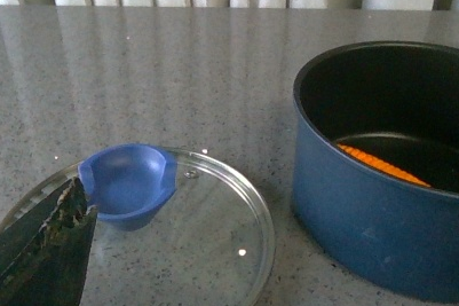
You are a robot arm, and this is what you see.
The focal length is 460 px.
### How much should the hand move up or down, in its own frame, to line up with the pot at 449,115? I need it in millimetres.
The gripper should go 124 mm down.

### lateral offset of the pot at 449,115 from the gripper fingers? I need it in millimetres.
Maybe 162 mm right.

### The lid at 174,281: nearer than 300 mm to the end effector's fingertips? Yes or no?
Yes

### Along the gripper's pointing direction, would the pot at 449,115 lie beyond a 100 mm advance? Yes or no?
Yes

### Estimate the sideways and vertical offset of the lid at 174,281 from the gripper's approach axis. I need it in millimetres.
You'd move 39 mm left and 156 mm down.

